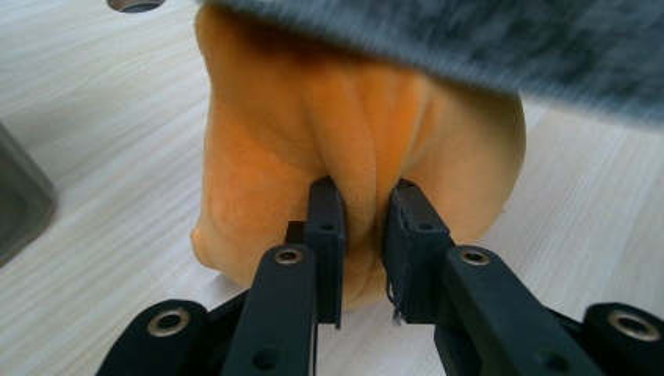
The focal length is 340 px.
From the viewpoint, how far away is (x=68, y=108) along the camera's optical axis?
0.223m

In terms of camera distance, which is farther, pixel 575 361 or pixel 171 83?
pixel 171 83

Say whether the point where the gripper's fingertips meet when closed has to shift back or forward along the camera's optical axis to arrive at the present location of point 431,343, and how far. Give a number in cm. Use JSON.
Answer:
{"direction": "forward", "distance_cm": 4.6}

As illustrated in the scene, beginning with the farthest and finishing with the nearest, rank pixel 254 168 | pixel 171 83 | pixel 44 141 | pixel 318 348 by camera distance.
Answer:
pixel 171 83 > pixel 44 141 > pixel 318 348 > pixel 254 168

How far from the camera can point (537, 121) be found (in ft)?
0.832

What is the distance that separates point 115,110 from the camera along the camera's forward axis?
22.5cm

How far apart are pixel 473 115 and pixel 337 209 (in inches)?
1.89

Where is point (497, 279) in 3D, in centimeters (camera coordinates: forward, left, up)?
(6.3, -3.1, -1.7)

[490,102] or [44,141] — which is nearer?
[490,102]

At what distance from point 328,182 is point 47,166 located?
0.195 m

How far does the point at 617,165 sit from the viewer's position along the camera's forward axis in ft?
0.768

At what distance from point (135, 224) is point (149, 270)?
29 millimetres

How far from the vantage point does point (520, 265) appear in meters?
0.185

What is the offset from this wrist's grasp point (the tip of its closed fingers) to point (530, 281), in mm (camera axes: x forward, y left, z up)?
(68, -96, -44)

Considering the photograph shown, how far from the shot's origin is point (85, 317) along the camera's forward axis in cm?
15.4

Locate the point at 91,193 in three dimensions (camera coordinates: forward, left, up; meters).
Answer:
(0.189, 0.134, -0.004)

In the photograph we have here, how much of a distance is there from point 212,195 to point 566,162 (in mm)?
238

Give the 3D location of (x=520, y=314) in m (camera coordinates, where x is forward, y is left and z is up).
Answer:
(0.054, -0.031, -0.020)

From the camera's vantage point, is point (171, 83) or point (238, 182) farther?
point (171, 83)

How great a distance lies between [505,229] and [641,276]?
2.96 inches

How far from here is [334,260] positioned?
0.074 meters

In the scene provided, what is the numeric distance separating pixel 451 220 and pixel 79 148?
21.9 centimetres

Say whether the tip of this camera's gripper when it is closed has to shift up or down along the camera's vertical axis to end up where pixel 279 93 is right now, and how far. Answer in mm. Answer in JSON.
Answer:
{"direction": "up", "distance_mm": 30}

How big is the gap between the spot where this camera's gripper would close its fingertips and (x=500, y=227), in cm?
12.4

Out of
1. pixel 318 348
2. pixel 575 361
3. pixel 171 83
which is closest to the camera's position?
pixel 575 361

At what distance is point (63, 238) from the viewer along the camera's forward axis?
0.173 metres

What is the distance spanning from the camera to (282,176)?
0.093m
